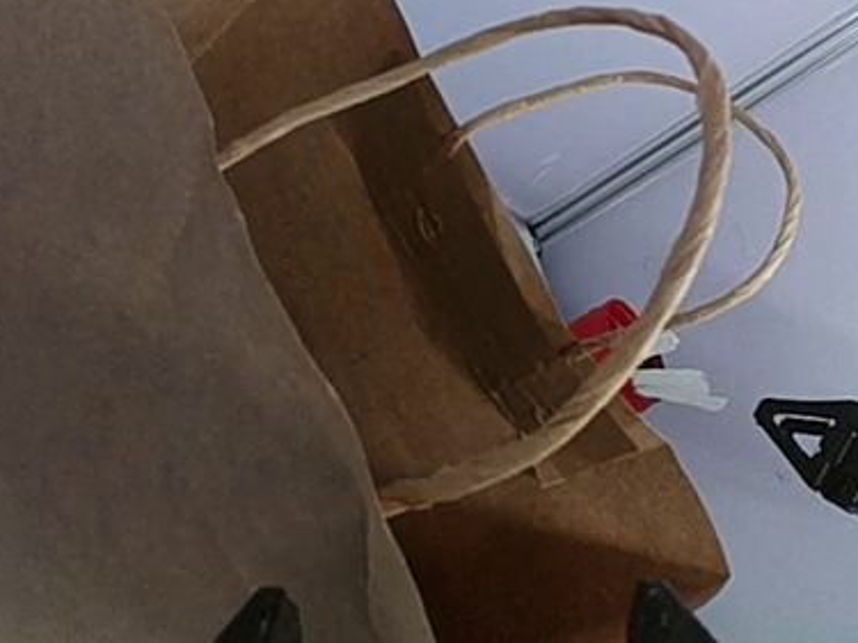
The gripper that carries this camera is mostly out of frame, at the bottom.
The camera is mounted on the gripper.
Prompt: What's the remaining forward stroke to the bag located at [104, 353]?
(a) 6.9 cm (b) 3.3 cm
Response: a

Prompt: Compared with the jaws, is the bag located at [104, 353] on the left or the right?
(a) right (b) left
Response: b

